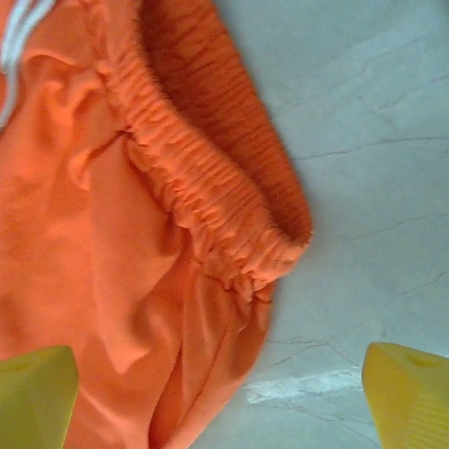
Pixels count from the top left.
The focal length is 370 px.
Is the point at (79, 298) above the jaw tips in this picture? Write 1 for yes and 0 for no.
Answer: 1
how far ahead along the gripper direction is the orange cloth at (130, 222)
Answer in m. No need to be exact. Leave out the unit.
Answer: 0.08
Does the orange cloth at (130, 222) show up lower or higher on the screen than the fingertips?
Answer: higher
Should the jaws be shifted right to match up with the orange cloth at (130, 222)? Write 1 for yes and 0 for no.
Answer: 0
